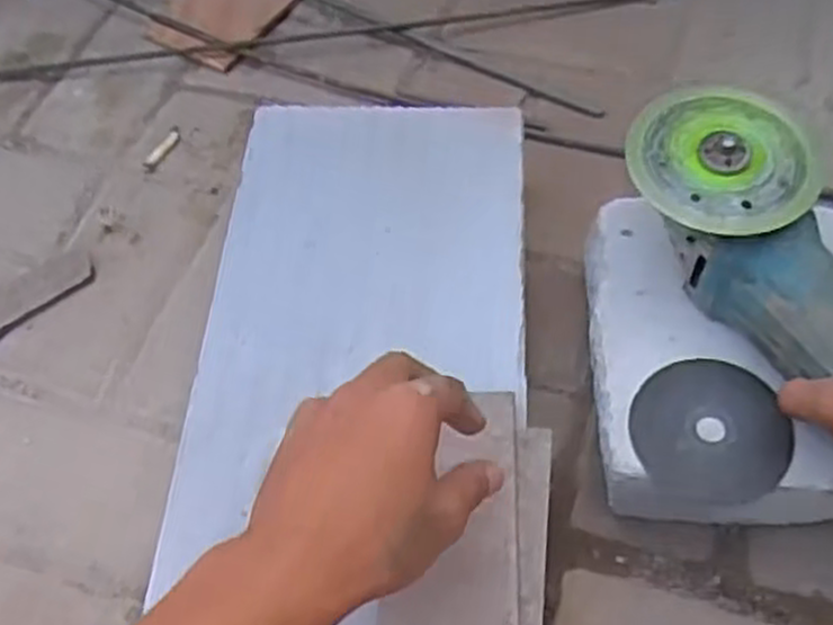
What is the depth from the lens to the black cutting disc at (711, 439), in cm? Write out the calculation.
Edge pixels: (628, 428), (793, 428)
True size across the line of sight ≈ 9.5 cm
Size in the image = 793 − 628 = 165 px
Focal length ≈ 890 px
Depth = focal length × true size / size in the image = 890 × 9.5 / 165 = 51.2 cm
